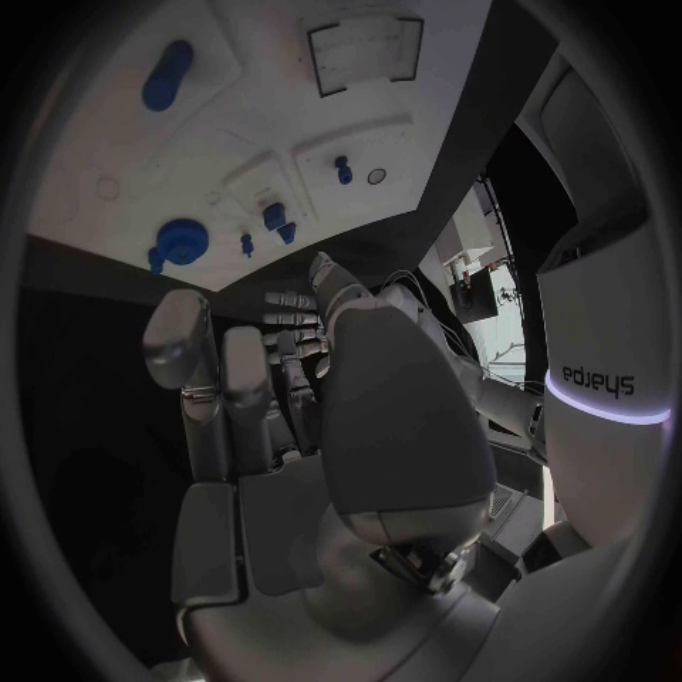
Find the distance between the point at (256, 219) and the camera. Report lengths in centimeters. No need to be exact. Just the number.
20
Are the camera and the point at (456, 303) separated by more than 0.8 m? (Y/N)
Y.
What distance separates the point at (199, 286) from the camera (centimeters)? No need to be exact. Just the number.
28
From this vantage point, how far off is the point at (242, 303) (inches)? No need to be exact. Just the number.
18
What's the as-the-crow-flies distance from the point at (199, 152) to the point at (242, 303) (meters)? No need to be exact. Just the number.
0.38
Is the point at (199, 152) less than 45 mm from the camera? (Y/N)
N.
